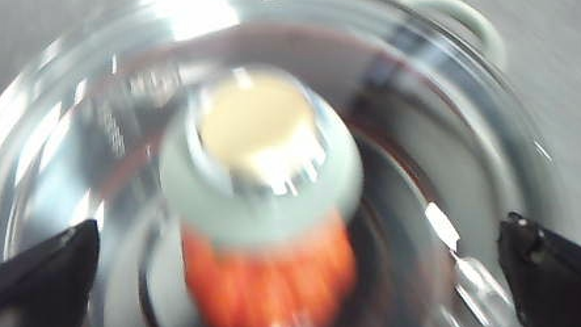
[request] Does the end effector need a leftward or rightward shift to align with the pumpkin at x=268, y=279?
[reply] Left.
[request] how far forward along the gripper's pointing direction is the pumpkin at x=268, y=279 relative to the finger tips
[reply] ~104 mm.
